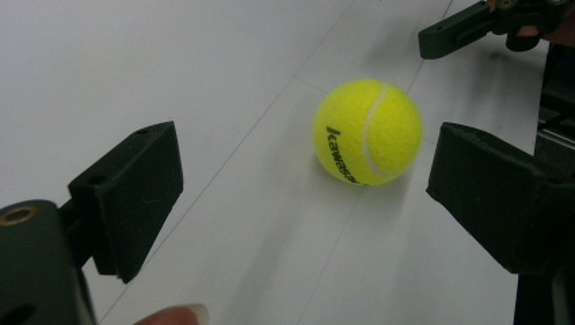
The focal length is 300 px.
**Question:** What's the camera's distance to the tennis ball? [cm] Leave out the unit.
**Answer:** 16.1

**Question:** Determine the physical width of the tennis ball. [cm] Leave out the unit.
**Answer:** 6.2

